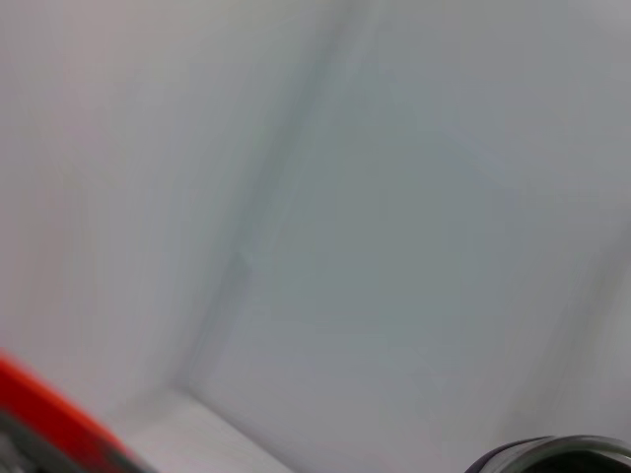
(1) What's the depth of point (x=161, y=61) in this frame?
[A] 0.221 metres [B] 0.069 metres [C] 0.123 metres [D] 0.396 metres
Solution: D
(2) What's the depth of point (x=122, y=414) in this frame?
[A] 0.960 metres [B] 0.608 metres
Solution: B
(3) What's the depth of point (x=133, y=185) in this frame?
[A] 0.437 metres [B] 0.099 metres [C] 0.163 metres [D] 0.267 metres
Solution: A
